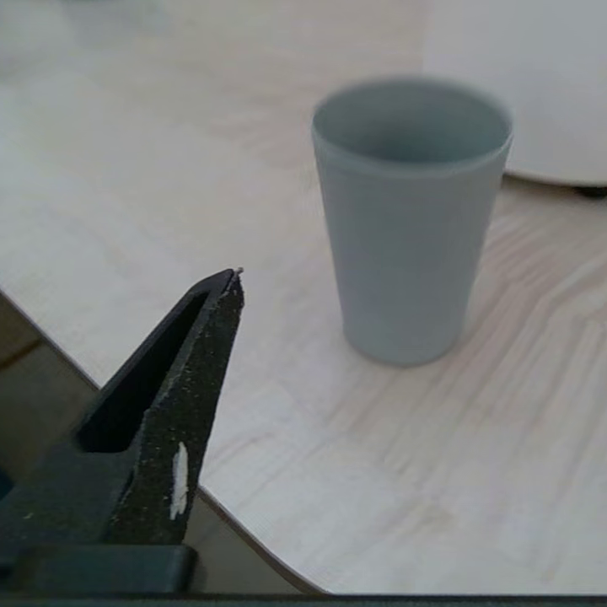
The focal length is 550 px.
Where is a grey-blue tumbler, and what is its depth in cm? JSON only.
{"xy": [410, 216], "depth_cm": 21.6}
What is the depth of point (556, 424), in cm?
26.1
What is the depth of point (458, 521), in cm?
23.0
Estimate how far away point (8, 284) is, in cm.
34.9
